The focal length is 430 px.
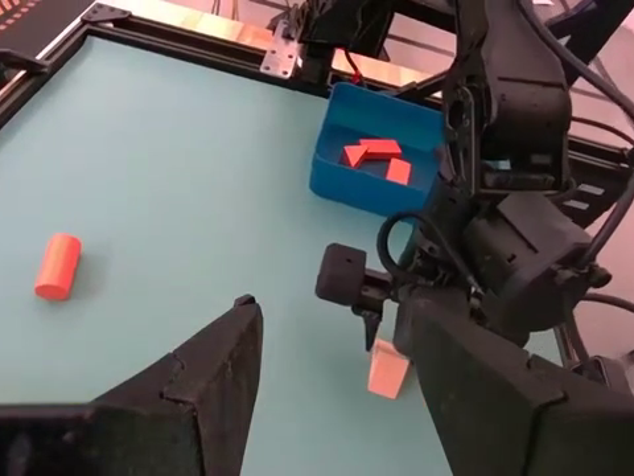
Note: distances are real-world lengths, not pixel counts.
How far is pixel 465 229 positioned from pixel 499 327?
0.07m

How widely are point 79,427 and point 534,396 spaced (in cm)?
5.8

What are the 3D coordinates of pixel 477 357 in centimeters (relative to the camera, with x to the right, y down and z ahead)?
(2.8, 2.1, 7.5)

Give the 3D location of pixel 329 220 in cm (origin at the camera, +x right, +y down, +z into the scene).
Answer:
(1.5, -2.3, 54.6)

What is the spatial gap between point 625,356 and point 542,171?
67.51 inches

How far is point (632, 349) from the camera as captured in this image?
1.63 metres

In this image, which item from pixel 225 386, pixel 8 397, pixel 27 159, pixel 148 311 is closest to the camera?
pixel 225 386

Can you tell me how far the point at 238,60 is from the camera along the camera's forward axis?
702 millimetres

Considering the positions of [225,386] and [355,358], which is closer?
[225,386]

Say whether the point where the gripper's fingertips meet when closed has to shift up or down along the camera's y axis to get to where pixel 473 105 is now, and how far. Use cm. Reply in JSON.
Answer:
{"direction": "up", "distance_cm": 10.3}

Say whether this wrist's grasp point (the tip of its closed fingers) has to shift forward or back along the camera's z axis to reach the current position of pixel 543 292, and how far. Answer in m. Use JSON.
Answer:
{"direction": "forward", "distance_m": 0.146}

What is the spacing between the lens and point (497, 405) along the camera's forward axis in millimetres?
69

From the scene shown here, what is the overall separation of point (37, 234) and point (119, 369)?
0.18m

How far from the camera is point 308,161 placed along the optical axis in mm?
602

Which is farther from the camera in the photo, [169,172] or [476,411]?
[169,172]

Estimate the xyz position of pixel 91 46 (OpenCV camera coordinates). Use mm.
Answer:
(-351, -297, 648)

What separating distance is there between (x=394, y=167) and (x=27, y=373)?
49.6cm

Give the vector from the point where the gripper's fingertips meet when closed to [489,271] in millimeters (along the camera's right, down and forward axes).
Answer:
(103, 1, 164)

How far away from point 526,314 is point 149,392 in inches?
10.03

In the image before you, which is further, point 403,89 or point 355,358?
point 403,89

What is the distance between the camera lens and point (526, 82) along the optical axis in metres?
0.27

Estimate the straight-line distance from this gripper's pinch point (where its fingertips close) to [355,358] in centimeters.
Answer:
34.4

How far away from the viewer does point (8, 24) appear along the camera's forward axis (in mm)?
1889

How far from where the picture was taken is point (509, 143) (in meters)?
0.28

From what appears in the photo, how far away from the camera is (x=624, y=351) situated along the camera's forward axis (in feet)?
5.35

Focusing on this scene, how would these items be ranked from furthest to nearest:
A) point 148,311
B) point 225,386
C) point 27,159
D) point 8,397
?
point 27,159 → point 148,311 → point 8,397 → point 225,386

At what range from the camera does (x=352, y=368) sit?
430 mm
